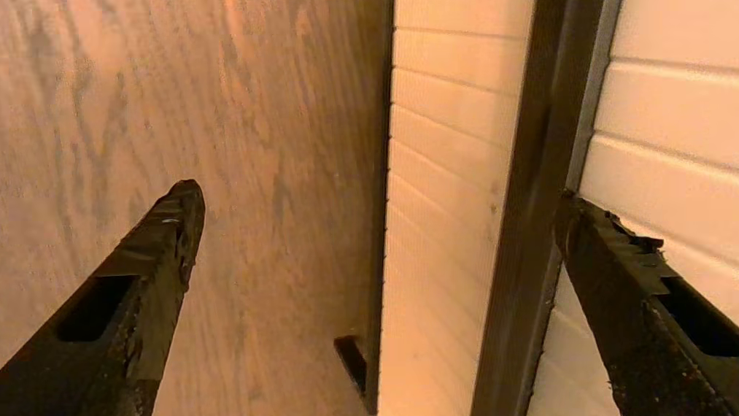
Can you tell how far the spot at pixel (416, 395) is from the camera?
12.2 inches

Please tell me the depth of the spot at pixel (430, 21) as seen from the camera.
9.3 inches

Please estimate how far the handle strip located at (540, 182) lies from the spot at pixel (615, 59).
1.6 inches

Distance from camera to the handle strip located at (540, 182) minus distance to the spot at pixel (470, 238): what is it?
-2.6 inches

